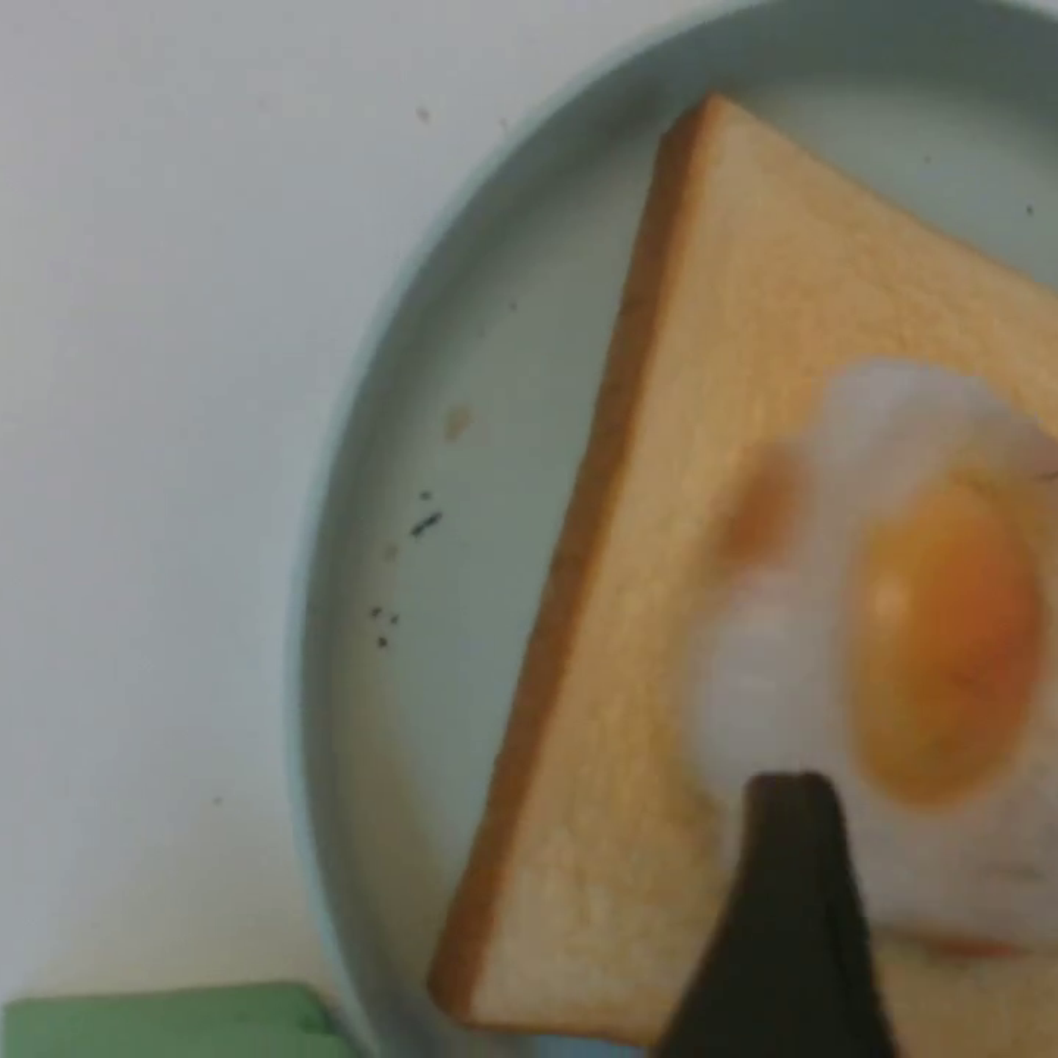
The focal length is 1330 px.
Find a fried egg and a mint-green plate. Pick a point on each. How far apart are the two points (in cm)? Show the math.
Fried egg: pixel (932, 663), depth ≈ 16.3 cm
Mint-green plate: pixel (387, 587), depth ≈ 17.4 cm
Offset in the image plane ≈ 6.9 cm
Depth offset = 17.4 - 16.3 = 1.1 cm
Distance = √(offset in the image plane² + depth offset²) = √(6.9² + 1.1²) = 7.0 cm
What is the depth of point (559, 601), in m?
0.17
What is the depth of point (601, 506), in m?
0.16
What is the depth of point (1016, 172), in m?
0.22
